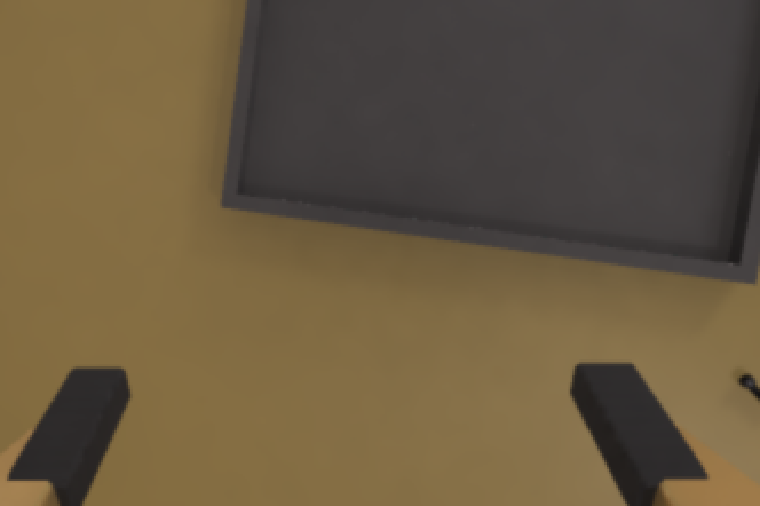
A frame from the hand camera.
if the hand moves 30 centimetres straight ahead, does it still fall short of the tray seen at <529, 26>
True or false?
False.
Closer to the jaws, the bolt or is it point <516, 356>?
Point <516, 356>.
With a tolerance of 5 centimetres, is the gripper pointed at point <571, 246>? True or false?
False.
Point <571, 246>: still ahead of the fingertips after they advance 7 centimetres in the direction they face? True or false?
True.
How far does the tray sit to either side of the jaws (centimeters)? A rough figure will do. Say it as you would aloud.
Nine centimetres to the right.
Give the along-axis distance from the fingertip plane to point <475, 314>. (in centimeters) A rough figure will do. Say it as you would aloud.
Fifteen centimetres.
is point <475, 314> left of the jaws
True or false?
False.
